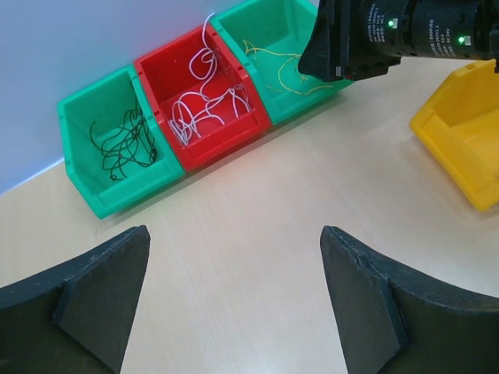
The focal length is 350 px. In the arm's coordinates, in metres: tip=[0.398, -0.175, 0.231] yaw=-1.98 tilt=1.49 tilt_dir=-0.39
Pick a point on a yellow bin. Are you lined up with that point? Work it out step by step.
Yellow bin: pixel (472, 125)
Where the gripper would land if it went straight down: (303, 337)
Gap right in the picture ≈ 0.208 m
Gap up in the picture ≈ 0.205 m
Picture right, in the arm's axes = (cos(yaw), sin(yaw)) = (cos(-1.98), sin(-1.98)) = (-0.398, -0.917)
Picture up, in the arm's axes = (-sin(yaw), cos(yaw)) = (0.917, -0.398)
Move = gap right · picture right + gap up · picture up = 0.208 · (-0.398, -0.917) + 0.205 · (0.917, -0.398) = (0.105, -0.272) m
Goal = tip + move = (0.398, -0.175) + (0.105, -0.272) = (0.503, -0.447) m
Distance to move = √(0.105² + (-0.272)²) = 0.292 m
Lined up (within 0.02 m)? 0.292 ≥ 0.02, so no
